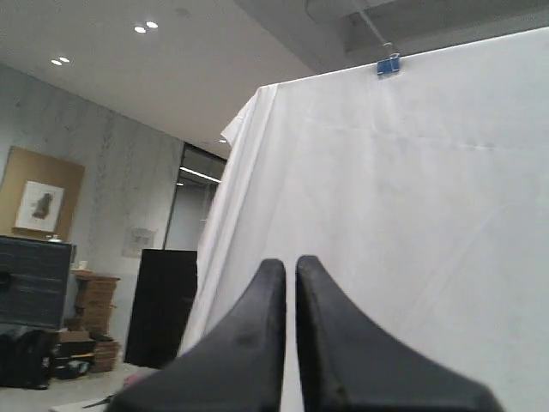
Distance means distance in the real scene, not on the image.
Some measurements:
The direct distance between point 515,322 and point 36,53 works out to 467 centimeters.
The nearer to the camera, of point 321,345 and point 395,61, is point 321,345.
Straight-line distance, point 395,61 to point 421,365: 95 centimeters.
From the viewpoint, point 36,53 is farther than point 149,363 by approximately 272 centimeters.
